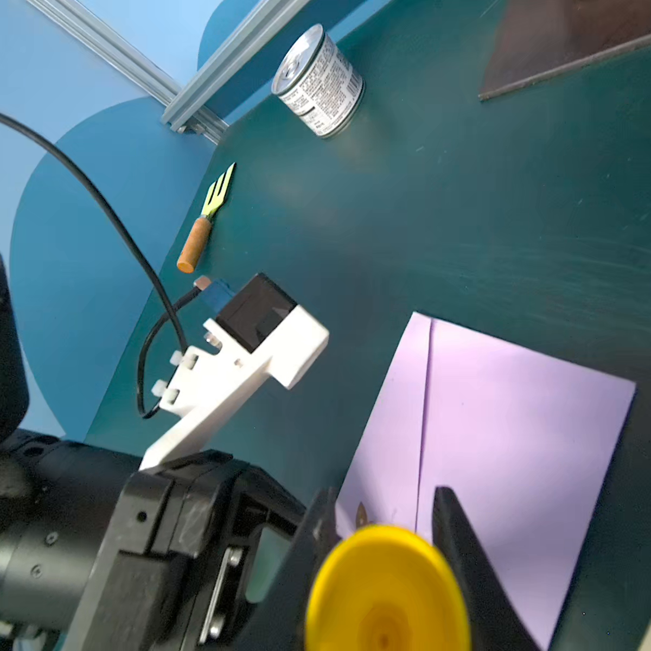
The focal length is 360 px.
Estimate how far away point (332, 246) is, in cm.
30.8
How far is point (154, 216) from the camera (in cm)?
61.8
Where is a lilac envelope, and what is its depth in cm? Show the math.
Position in the image: (497, 421)
Edge pixels: (361, 438), (591, 516)
Span in pixels = sqrt((591 - 361)^2 + (516 - 438)^2) = 243 px
Real span: about 11.3 cm
Depth = focal length * real span / span in pixels = 360 * 11.3 / 243 = 16.7 cm
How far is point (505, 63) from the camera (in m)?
0.252
